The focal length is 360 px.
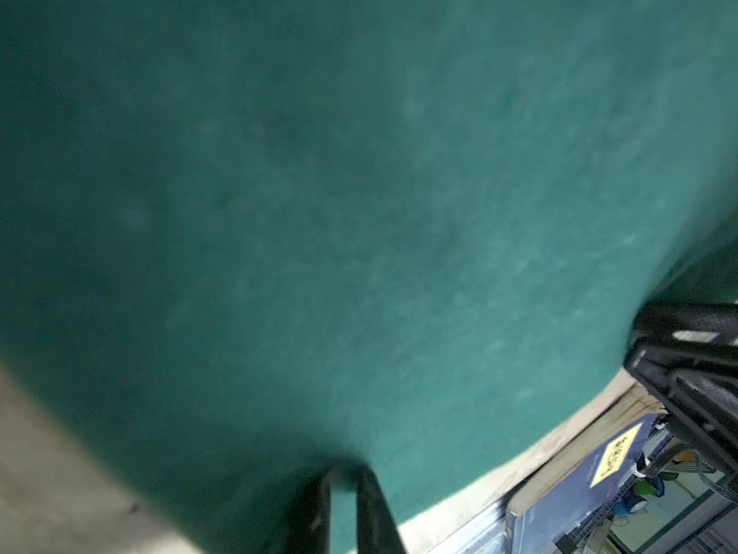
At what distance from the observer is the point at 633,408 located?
0.269m

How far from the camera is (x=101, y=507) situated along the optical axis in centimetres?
6.2

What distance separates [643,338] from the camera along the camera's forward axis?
0.147 metres

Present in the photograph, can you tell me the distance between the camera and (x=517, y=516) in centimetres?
25.3

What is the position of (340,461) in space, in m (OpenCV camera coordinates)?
(-0.008, 0.047, 0.096)

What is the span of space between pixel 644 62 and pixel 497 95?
0.093 ft

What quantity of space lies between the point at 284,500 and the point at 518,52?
102 mm

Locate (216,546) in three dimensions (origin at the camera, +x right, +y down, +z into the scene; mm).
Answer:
(-39, 64, 87)

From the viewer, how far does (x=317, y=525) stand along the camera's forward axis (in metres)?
0.072

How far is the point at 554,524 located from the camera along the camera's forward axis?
339mm

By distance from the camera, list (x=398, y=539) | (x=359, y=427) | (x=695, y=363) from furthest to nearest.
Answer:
(x=695, y=363) → (x=359, y=427) → (x=398, y=539)

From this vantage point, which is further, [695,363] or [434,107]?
[695,363]

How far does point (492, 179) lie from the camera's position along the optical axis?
0.058m

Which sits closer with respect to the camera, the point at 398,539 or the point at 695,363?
the point at 398,539

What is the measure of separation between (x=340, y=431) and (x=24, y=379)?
63 mm

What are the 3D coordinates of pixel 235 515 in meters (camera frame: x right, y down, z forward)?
(-0.033, 0.054, 0.085)

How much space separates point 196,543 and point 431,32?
0.353 feet

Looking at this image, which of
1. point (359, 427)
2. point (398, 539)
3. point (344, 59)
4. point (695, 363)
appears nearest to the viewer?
point (344, 59)

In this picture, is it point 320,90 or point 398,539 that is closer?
point 320,90

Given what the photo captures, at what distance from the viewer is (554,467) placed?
0.832 feet

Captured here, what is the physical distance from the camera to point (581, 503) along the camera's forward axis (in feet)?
1.114

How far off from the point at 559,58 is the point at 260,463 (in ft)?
0.295

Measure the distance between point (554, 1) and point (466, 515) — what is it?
23.4cm
